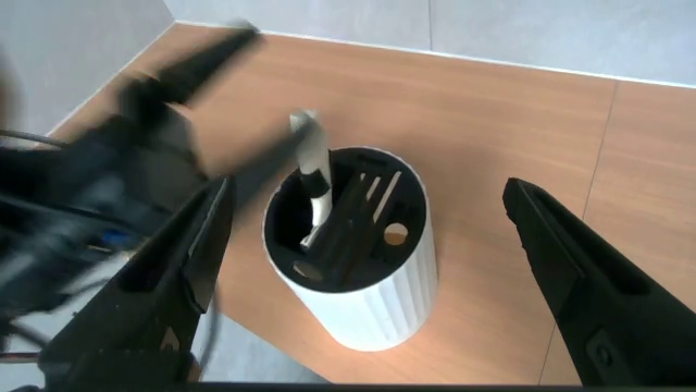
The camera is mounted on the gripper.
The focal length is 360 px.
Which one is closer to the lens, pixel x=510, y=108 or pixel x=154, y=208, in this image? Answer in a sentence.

Between pixel x=510, y=108 and pixel x=154, y=208, the one that comes first in depth is pixel x=154, y=208.

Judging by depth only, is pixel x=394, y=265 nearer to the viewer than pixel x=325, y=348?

yes

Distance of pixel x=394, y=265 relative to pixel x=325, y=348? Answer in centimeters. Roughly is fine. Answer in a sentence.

From pixel x=325, y=348 to pixel x=394, y=265 it is 22cm.

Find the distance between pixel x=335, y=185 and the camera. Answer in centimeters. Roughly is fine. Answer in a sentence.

Pixel x=335, y=185 appears at a camera distance of 35cm.

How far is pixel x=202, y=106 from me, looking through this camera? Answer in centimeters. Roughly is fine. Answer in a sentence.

Seen from the camera, pixel x=202, y=106 lies at a depth of 83cm.

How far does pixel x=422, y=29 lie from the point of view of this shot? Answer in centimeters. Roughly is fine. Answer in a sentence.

In camera coordinates, pixel x=422, y=29 has a depth of 65cm.

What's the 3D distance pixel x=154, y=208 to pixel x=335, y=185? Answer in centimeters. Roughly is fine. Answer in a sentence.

distance from pixel x=154, y=208 to pixel x=335, y=185 is roughly 17cm

